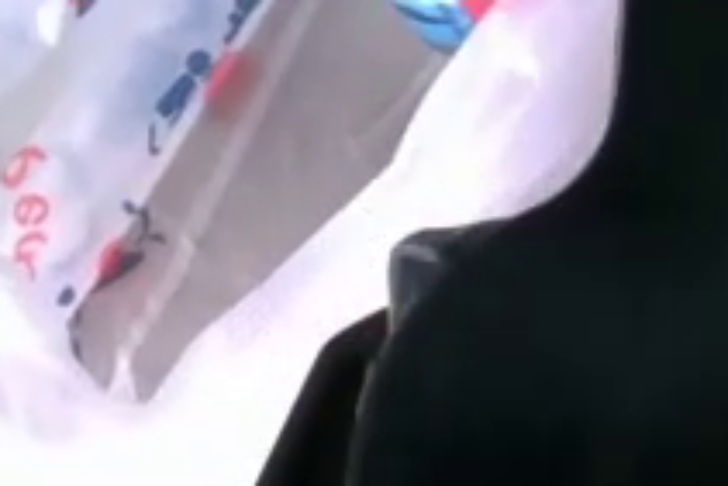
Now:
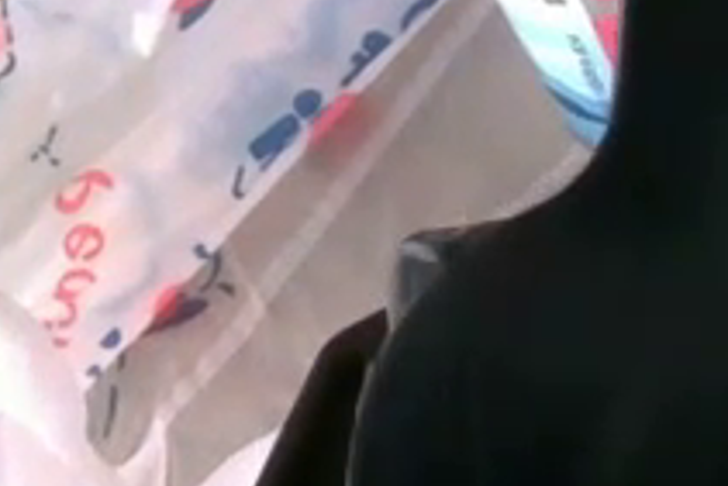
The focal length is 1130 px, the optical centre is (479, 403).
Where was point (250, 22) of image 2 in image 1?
[136, 1]
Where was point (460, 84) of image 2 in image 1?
[326, 23]
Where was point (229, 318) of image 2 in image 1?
[166, 262]
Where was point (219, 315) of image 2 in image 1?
[156, 260]
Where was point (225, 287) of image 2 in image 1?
[157, 237]
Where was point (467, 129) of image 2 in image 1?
[337, 63]
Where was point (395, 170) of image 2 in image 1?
[282, 109]
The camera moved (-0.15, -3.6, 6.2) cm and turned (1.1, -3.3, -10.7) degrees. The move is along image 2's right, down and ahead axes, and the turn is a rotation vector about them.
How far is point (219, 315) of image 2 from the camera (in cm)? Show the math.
Same point in image 1: (156, 260)
Lens distortion: small
Without the rotation = (156, 260) rotated by (-1.1, 3.3, 10.7) degrees = (255, 233)
Parallax in y = 233 - 315 = -82 px
Pixels from centre = 233 - 403 = -170 px
Depth = (focal length * move down - pixels from centre * move ahead) / parallax = (1130 * (-3.6) - (-170) * 6.2) / (-82) = (-4068 - (-1054)) / (-82) = -3014 / (-82) = 36.8 cm
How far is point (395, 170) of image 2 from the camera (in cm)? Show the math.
Same point in image 1: (282, 109)
Lens distortion: small
Without the rotation = (282, 109) rotated by (-1.1, 3.3, 10.7) degrees = (404, 109)
Parallax in y = 109 - 170 = -61 px
Pixels from centre = 109 - 403 = -294 px
Depth = (focal length * move down - pixels from centre * move ahead) / parallax = (1130 * (-3.6) - (-294) * 6.2) / (-61) = (-4068 - (-1822.8)) / (-61) = -2245.2 / (-61) = 36.8 cm
